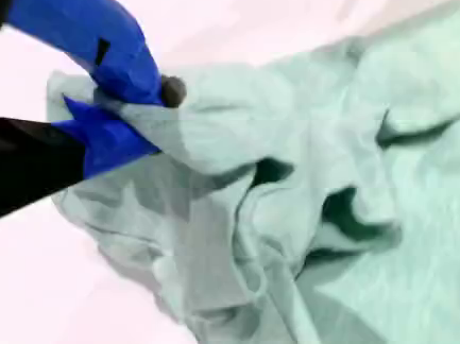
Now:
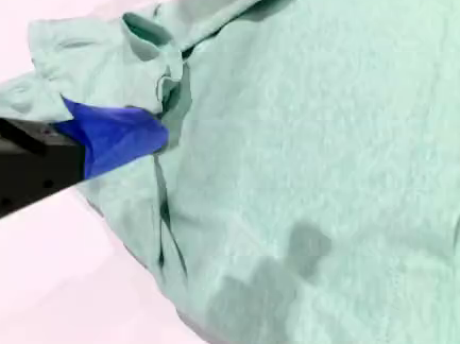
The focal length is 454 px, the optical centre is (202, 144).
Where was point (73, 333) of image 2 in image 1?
out of view
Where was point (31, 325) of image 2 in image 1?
out of view
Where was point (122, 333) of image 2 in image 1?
out of view
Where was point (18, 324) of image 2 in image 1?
out of view
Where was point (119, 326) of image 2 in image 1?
out of view
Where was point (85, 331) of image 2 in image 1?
out of view
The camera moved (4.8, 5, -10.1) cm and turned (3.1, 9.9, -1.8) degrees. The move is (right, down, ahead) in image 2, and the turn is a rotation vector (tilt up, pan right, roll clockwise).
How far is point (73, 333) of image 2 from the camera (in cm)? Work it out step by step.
Match in image 1: out of view, so can't triangulate
Depth by eye ≈ 19.9 cm
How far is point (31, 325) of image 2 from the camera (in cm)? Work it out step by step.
Match in image 1: out of view, so can't triangulate
Depth by eye ≈ 21.4 cm
